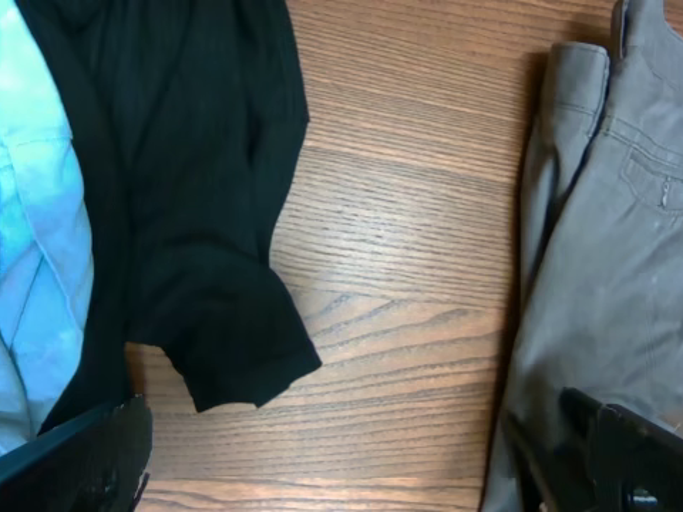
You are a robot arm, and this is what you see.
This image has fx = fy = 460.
The along-axis distance from the fingertips to the grey shorts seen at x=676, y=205 works out to 0.259 m.
Seen from the wrist camera, the grey shorts are offset from the fingertips by 0.230 m right.
